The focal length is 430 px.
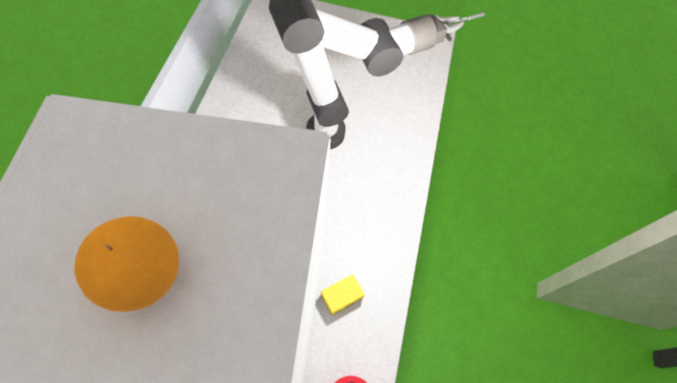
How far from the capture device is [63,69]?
7.677 feet

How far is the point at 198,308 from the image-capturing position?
39.3cm

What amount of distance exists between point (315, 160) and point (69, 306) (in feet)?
0.884

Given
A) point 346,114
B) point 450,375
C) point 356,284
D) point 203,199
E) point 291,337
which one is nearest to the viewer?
point 291,337

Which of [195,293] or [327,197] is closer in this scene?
[195,293]

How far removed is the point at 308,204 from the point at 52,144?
0.281m

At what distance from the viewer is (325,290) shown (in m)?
0.954

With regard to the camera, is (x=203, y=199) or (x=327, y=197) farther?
(x=327, y=197)

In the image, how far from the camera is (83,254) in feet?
1.112

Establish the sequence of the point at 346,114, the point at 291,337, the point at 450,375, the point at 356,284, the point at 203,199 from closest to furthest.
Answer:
1. the point at 291,337
2. the point at 203,199
3. the point at 356,284
4. the point at 346,114
5. the point at 450,375

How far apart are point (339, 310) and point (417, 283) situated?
1.048 metres

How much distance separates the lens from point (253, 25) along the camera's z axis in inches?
52.76

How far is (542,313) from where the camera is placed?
1.909m

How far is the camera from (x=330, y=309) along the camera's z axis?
0.938m

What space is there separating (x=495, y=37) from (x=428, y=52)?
157.0 cm

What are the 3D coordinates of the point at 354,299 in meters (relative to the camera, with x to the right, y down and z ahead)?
(0.034, 0.239, 0.948)

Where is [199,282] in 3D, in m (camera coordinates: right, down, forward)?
(-0.130, 0.086, 0.403)

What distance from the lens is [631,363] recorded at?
1.838 metres

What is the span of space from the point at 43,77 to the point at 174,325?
2.511 meters

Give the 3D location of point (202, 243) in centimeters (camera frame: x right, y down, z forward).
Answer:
(-13.3, 5.1, 42.0)

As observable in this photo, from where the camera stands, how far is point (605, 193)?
86.72 inches

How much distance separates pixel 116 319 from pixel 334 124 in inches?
30.06
